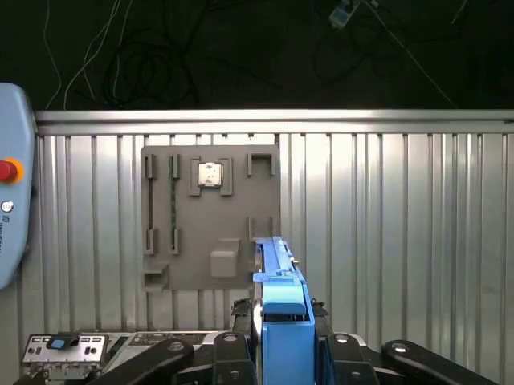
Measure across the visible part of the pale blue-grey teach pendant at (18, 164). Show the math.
True size ≈ 25.3 cm
Opposite edges: (18, 86), (18, 265)
Apparent size = 265 − 86 = 179 px
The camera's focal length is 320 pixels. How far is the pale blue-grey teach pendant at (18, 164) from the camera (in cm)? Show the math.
Depth = focal length × true size / apparent size = 320 × 25.3 / 179 = 45.2 cm
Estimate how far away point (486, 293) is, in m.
0.490
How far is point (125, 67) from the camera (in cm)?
127.9
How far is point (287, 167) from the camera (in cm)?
48.0
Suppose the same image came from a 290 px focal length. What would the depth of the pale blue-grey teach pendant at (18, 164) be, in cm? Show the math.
Depth = focal length × true size / apparent size = 290 × 25.3 / 179 = 41.0 cm
